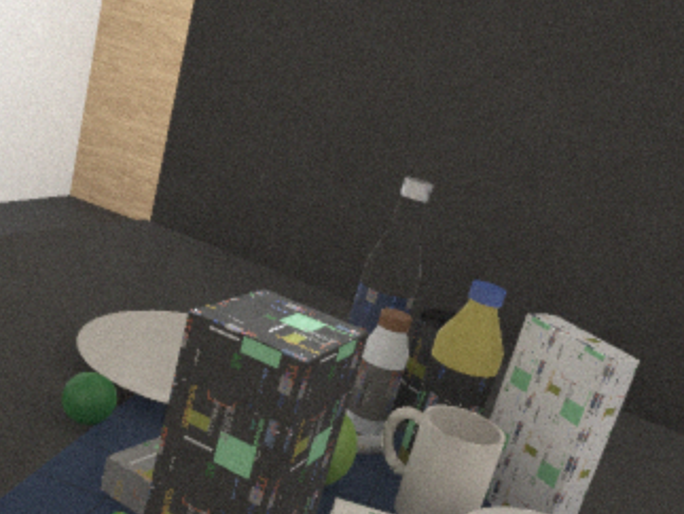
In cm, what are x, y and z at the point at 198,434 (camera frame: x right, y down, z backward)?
(-7.5, 9.2, -43.0)

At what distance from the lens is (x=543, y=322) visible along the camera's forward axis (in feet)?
2.278

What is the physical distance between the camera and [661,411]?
1.066 metres

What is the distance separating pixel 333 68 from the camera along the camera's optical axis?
3.955 ft

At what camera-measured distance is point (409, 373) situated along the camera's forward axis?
2.757ft

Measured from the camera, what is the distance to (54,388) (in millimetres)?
721

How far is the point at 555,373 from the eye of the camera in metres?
0.680

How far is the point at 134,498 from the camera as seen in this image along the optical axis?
1.883 feet

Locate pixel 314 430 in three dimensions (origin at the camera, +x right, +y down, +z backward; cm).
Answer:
(-1.5, 9.2, -44.0)

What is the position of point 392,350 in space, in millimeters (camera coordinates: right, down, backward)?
(47, 87, -775)

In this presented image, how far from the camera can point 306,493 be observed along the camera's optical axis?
464mm

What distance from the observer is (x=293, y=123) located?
1242mm
